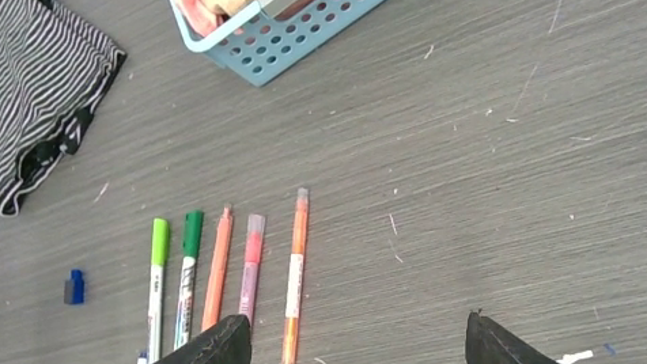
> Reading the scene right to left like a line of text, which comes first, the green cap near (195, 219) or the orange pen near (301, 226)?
the orange pen
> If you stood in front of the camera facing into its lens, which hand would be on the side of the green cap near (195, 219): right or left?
right
